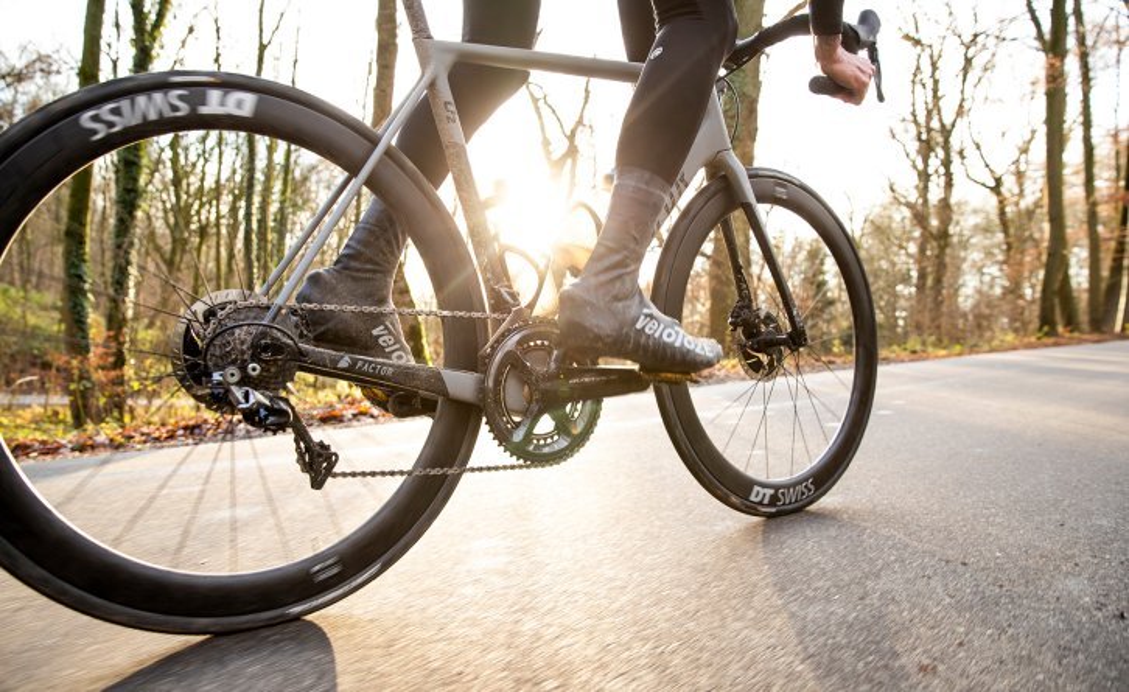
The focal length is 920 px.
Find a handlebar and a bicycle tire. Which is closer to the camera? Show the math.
Handlebar: at (804, 28), depth ≈ 153.6 cm
Bicycle tire: at (798, 370), depth ≈ 179.0 cm
Depths: 153.6 < 179.0
Closer: handlebar
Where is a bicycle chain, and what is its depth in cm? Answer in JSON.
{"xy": [400, 313], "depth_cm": 130.6}
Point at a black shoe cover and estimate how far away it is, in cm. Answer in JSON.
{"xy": [632, 333], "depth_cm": 137.4}
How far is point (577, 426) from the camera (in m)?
1.421
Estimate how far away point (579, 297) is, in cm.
133.8
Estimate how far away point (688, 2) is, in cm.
138.6
